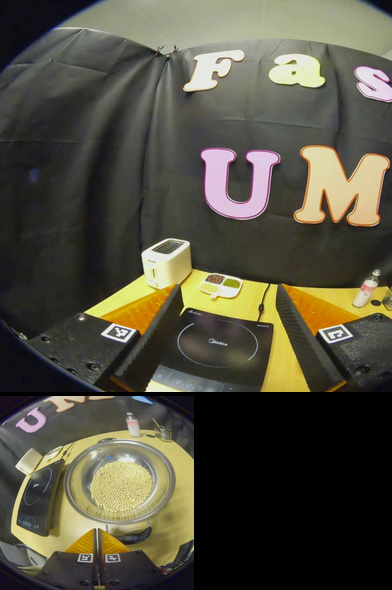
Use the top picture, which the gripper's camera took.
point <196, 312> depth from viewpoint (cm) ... 46.9
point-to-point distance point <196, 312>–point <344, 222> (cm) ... 65.3
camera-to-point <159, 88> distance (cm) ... 89.7
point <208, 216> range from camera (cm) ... 79.6
